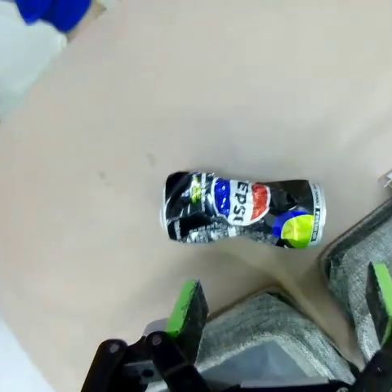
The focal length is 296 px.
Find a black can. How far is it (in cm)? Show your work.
Position in the image: (244, 210)
Edge pixels: (163, 205), (325, 214)
Size in the image = √((325 − 163)² + (214 − 205)²) = 162 px
Actual size ≈ 12.5 cm
Depth = focal length × actual size / size in the image = 296 × 12.5 / 162 = 22.8 cm
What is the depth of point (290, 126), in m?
0.265
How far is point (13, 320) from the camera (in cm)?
34.0
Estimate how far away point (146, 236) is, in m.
0.293
